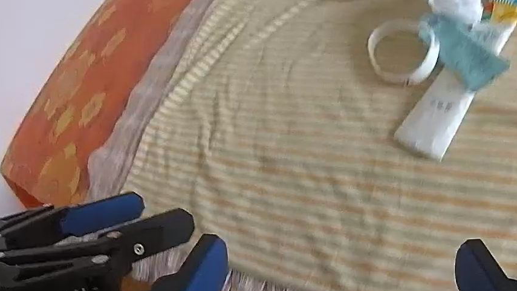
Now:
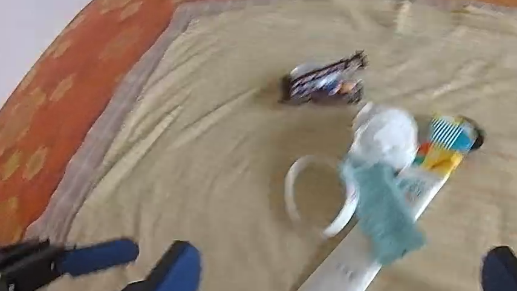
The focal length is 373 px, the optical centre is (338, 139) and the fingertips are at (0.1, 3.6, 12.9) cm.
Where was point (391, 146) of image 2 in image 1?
out of view
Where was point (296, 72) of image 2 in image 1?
out of view
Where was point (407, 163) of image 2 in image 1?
[476, 19]
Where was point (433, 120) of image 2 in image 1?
out of view
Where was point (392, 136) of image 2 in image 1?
out of view
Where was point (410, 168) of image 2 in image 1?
[480, 23]
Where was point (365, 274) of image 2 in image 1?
[460, 103]
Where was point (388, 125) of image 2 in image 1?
out of view
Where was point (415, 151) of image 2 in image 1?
[481, 9]
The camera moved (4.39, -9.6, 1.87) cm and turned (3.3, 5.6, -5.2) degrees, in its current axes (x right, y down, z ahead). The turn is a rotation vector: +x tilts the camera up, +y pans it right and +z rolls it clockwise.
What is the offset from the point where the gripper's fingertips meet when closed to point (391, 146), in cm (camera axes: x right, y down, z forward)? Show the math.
Same point in image 1: out of view, so can't triangulate
Depth by eye ≈ 28.0 cm
Right of the camera = (x - centre x) × depth / focal length = (391 - 338) × 28.0 / 373 = 4.0 cm
Down from the camera = (y - centre y) × depth / focal length = (146 - 139) × 28.0 / 373 = 0.5 cm
Offset = (right, down, depth) - fingertips = (4.0, 0.5, 28.0) - (0.1, 3.6, 12.9) = (3.9, -3.1, 15.1) cm
Is that point where the fingertips would close? no
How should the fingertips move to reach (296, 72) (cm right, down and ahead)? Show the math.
Same point in image 1: out of view, so can't triangulate
Depth by eye ≈ 37.0 cm
Right of the camera ≈ -4.2 cm
Down from the camera ≈ -6.8 cm
Offset = (right, down, depth) - fingertips = (-4.2, -6.8, 37.0) - (0.1, 3.6, 12.9) = (-4.3, -10.4, 24.1) cm
Is that point where the fingertips would close? no
